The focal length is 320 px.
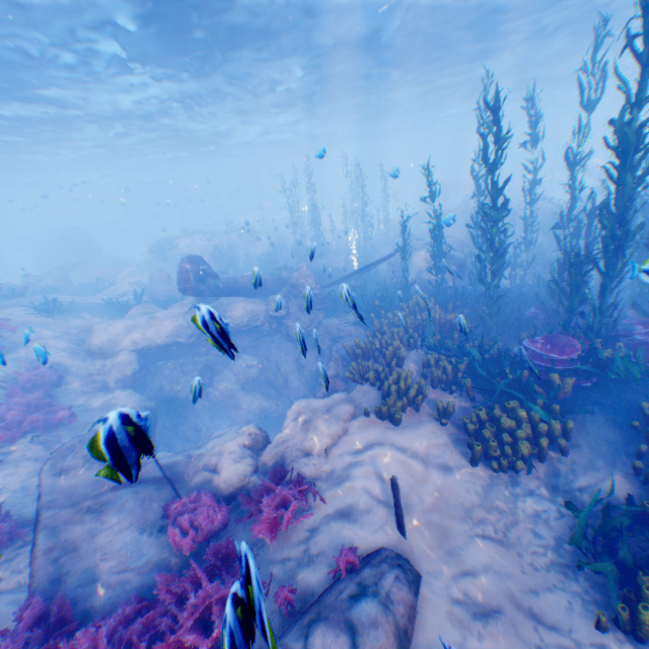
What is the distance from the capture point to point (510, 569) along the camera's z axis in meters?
4.67

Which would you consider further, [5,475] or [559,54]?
[559,54]

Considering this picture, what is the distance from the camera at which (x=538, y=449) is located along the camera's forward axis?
5.82 metres

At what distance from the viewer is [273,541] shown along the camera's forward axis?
537cm

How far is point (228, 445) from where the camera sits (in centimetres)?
738

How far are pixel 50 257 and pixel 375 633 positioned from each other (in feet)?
135

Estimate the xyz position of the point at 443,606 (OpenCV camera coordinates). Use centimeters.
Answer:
(156, 370, 425)

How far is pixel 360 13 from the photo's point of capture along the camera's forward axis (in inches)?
583

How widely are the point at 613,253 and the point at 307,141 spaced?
4538cm

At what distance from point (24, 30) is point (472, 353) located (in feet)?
66.2

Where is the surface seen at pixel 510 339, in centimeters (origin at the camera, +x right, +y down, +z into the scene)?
(582, 46, 1015)

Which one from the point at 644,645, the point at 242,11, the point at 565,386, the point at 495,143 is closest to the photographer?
the point at 644,645

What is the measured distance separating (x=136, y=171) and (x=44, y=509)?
57.2 m

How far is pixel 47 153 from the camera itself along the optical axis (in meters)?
31.8

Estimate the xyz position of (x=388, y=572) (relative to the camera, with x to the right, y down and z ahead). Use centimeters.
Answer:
(89, 344, 451)

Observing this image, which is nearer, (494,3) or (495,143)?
(495,143)

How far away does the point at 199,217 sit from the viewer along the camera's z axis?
5325 centimetres

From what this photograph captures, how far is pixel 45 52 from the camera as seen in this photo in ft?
47.1

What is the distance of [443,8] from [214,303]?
1827 centimetres

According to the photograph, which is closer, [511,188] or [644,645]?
[644,645]

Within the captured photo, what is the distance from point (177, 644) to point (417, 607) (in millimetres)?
3069

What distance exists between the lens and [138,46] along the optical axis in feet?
49.0

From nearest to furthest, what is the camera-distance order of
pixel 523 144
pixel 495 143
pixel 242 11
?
pixel 495 143 < pixel 523 144 < pixel 242 11
